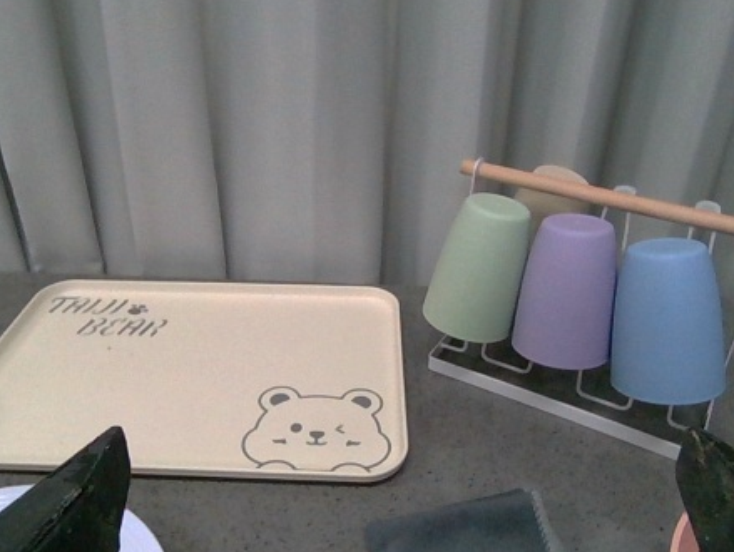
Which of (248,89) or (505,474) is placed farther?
(248,89)

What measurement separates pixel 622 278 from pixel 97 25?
52.0 centimetres

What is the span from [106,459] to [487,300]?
0.47 m

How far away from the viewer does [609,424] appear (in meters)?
0.54

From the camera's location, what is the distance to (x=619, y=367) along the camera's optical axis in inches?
19.75

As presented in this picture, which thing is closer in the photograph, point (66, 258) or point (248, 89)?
point (248, 89)

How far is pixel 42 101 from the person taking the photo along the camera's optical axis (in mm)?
638

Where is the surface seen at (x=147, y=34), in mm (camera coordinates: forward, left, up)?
(606, 202, 222)

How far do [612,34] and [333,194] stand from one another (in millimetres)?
304

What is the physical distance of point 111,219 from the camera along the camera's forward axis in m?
0.73

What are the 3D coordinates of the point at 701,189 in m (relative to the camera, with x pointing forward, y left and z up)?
(0.701, -0.343, 0.088)

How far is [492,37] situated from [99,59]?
0.38m

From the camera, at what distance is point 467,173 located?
1.874ft

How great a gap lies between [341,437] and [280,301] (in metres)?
0.22

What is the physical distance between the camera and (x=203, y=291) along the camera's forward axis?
716 mm

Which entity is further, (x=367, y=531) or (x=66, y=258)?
(x=66, y=258)

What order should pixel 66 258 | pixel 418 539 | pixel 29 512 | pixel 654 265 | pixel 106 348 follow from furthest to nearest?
1. pixel 66 258
2. pixel 106 348
3. pixel 654 265
4. pixel 418 539
5. pixel 29 512

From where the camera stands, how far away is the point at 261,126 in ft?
2.17

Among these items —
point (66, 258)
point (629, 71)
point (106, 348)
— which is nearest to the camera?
point (106, 348)

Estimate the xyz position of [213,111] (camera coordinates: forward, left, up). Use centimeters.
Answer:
(66.7, 15.5, 16.6)

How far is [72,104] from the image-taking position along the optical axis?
2.192 feet

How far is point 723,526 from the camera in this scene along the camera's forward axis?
8.7 centimetres

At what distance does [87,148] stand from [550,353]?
1.671 ft
